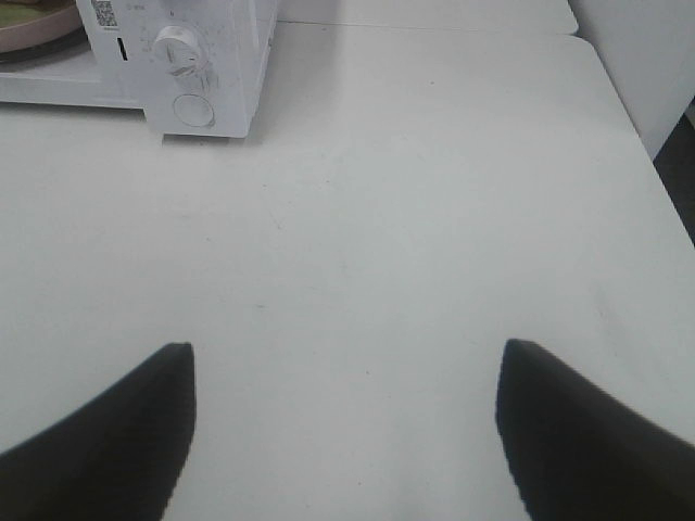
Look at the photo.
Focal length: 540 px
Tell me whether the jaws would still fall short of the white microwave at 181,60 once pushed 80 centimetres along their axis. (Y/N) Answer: N
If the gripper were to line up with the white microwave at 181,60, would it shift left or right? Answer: left
